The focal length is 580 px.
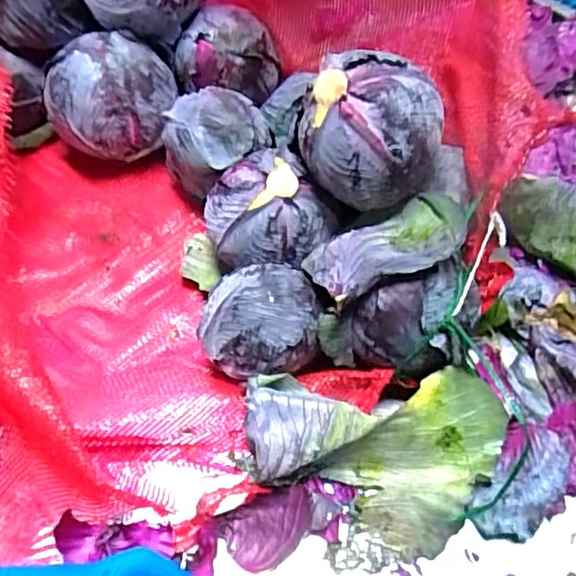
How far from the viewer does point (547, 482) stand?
0.504 m

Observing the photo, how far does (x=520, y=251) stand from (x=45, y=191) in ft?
1.866

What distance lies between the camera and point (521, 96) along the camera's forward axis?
0.524 metres

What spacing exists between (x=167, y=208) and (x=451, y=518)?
45.9 cm

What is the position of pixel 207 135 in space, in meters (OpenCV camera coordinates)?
(-0.086, -0.162, 0.620)

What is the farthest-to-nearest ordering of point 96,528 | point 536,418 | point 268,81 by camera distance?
point 268,81 → point 536,418 → point 96,528

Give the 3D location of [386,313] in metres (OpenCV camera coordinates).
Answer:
(0.085, 0.022, 0.501)

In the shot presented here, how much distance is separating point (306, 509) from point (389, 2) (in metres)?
0.614

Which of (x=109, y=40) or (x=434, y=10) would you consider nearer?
(x=109, y=40)

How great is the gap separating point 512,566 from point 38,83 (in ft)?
2.349

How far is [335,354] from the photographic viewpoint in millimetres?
535

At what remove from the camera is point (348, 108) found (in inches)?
19.40

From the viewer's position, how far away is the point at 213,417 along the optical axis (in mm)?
527

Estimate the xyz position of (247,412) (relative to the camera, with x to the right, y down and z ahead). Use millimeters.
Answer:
(-35, 108, 507)

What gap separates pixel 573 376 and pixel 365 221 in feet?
0.799

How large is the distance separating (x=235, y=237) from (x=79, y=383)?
0.205 meters

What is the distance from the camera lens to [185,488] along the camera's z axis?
1.713 feet

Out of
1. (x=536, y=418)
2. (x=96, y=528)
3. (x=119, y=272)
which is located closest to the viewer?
(x=96, y=528)

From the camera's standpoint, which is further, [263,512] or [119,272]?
[119,272]

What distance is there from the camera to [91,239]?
0.666 meters

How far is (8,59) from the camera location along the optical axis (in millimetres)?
692

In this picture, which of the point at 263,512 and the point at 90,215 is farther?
the point at 90,215

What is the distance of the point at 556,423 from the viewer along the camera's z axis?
54.0cm
